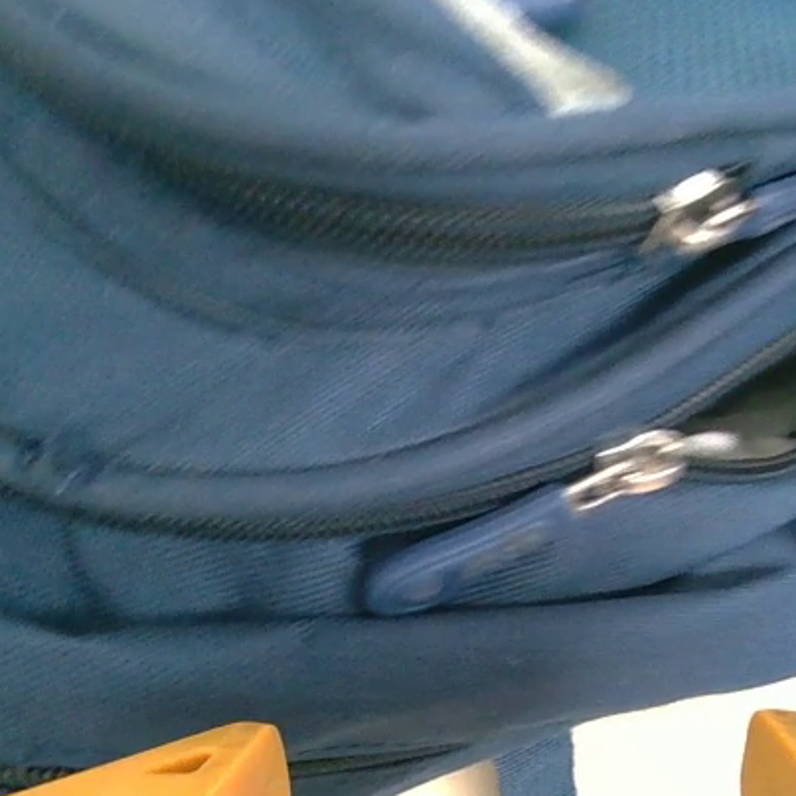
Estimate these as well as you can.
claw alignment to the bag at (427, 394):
1.2 cm to the left; 3.3 cm up
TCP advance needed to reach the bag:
3.4 cm
